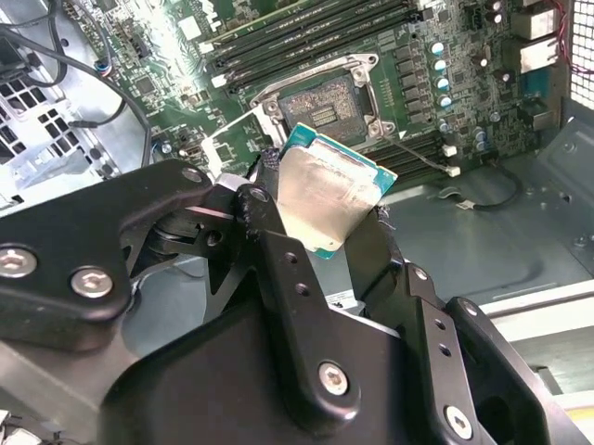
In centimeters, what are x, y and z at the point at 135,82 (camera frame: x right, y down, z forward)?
(-12.4, -10.7, 28.3)

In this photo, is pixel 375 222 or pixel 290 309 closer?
pixel 290 309

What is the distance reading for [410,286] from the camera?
110mm

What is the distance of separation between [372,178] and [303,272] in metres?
0.069

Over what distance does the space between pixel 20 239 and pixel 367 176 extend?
110mm

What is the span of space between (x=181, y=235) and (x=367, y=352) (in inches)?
2.29

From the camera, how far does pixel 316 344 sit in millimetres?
67

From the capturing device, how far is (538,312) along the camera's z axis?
20.6cm

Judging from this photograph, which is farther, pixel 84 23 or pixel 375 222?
pixel 84 23

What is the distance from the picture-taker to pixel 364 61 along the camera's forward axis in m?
0.270

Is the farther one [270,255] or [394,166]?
[394,166]

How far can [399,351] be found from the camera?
0.087 m

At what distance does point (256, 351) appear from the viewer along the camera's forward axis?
2.69 inches

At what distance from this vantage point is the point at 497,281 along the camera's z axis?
227 millimetres

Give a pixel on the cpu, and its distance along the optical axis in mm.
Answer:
(329, 197), 145 mm

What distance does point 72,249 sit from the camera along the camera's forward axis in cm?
6.4

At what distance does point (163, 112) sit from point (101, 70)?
52mm

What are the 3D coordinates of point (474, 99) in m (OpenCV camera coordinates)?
(0.140, -0.095, 0.285)
